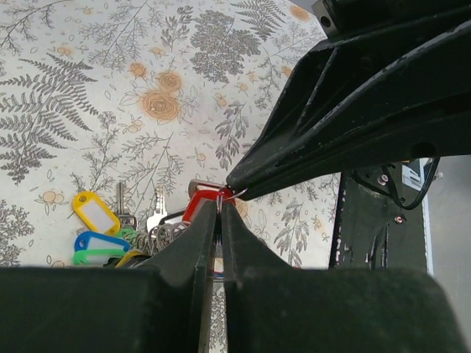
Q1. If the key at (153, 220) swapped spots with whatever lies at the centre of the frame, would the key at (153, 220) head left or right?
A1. right

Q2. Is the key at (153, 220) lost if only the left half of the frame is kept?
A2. no

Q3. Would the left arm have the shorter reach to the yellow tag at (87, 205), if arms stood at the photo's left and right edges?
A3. yes

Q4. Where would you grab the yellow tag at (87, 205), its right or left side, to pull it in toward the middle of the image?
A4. right

